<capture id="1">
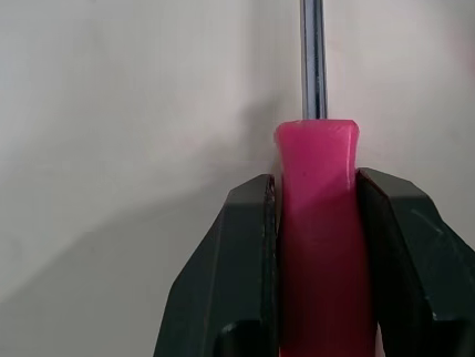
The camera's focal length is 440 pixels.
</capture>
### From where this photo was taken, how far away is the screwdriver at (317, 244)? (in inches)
~3.2 in.

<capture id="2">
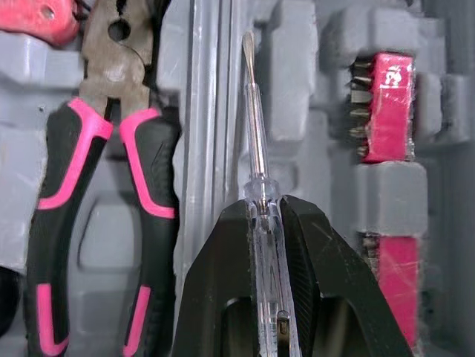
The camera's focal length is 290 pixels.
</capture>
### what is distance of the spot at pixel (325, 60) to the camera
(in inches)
~4.9 in.

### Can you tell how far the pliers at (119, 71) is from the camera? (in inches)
~4.4 in.

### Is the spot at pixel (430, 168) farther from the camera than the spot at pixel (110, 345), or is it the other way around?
The spot at pixel (430, 168).

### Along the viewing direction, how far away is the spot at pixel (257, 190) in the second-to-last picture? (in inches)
~3.4 in.

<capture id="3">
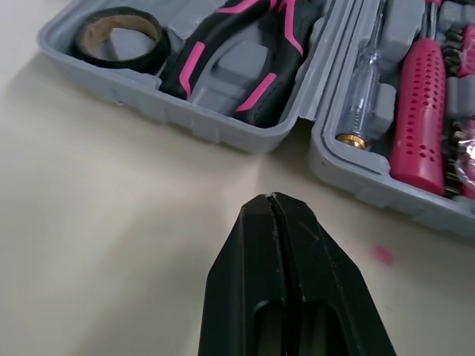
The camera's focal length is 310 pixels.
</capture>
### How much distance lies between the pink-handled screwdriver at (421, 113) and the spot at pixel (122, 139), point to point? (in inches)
~5.2 in.

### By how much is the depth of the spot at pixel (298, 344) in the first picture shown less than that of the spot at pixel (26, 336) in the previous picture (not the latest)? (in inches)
0.9 in.

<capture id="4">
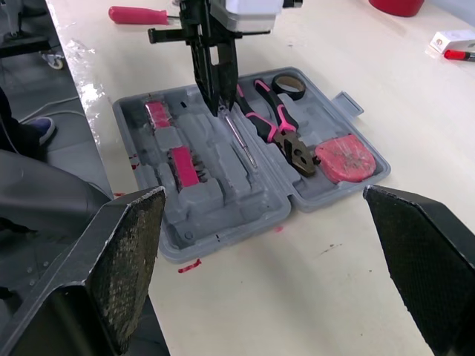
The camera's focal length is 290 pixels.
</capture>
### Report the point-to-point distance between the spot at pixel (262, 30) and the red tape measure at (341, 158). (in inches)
~6.0 in.

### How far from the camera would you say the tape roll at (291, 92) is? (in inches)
~14.1 in.

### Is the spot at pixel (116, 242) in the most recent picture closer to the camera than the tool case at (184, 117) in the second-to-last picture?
Yes.

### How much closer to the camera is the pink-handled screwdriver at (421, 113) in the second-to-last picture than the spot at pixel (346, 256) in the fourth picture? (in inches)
4.9 in.

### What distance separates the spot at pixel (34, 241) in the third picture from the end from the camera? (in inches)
~3.9 in.

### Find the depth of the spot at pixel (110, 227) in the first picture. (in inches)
~4.0 in.

